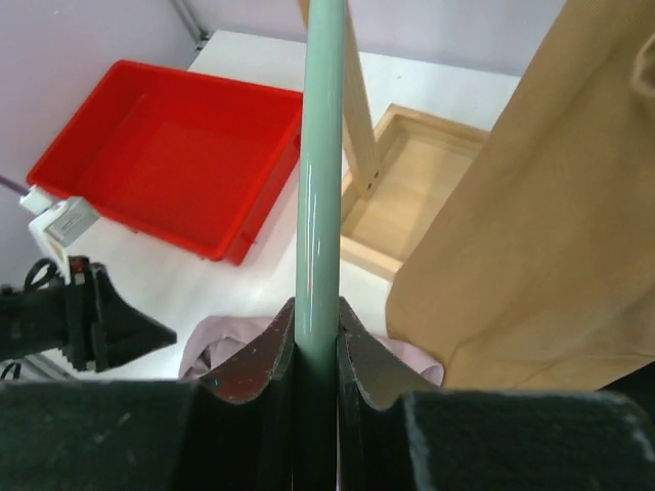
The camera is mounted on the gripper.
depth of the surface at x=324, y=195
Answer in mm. 107 mm.
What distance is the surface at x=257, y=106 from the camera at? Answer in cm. 67.3 cm.
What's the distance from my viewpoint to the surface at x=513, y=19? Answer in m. 0.561 m.
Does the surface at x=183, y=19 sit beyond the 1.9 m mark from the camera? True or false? False.
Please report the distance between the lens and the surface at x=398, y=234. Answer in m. 0.559 m.
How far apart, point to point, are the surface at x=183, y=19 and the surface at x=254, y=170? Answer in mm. 455 mm.
